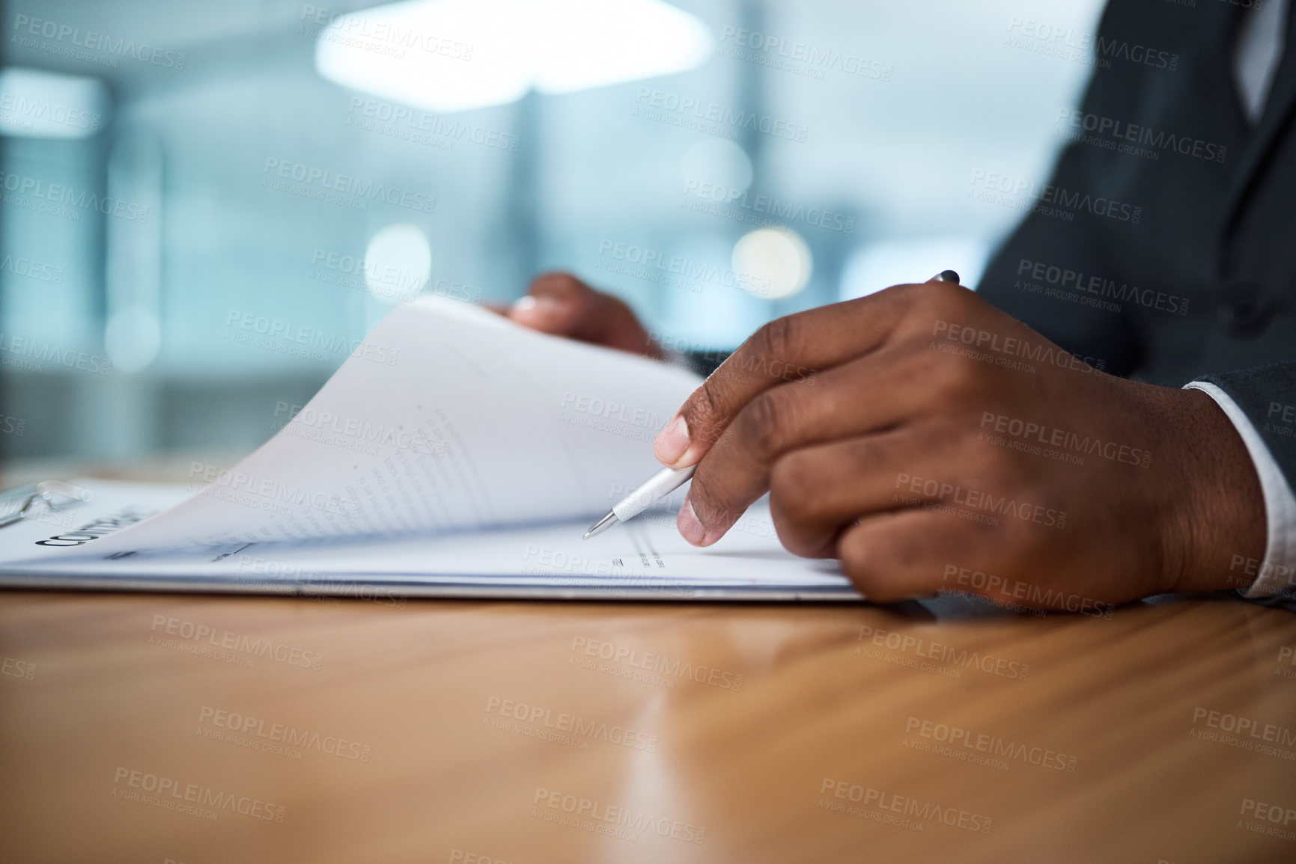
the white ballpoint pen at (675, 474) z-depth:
268mm
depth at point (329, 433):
252mm
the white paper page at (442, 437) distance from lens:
271mm
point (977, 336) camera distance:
247mm
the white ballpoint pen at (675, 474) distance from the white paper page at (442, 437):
71mm
